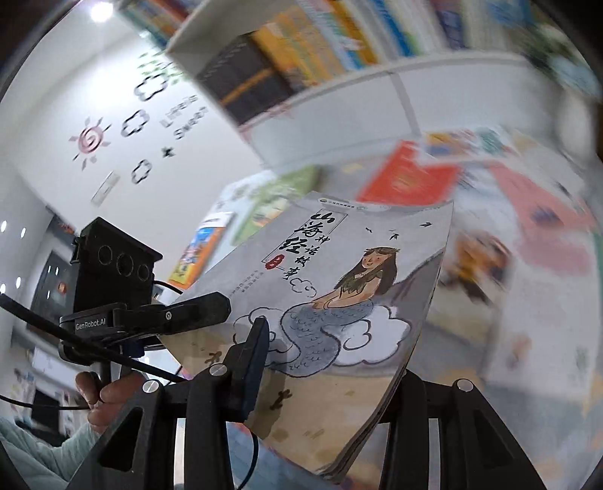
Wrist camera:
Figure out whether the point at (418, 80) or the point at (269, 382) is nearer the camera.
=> The nearer one is the point at (269, 382).
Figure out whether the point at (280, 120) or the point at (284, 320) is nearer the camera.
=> The nearer one is the point at (284, 320).
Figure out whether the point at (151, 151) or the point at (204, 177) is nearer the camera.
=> The nearer one is the point at (151, 151).
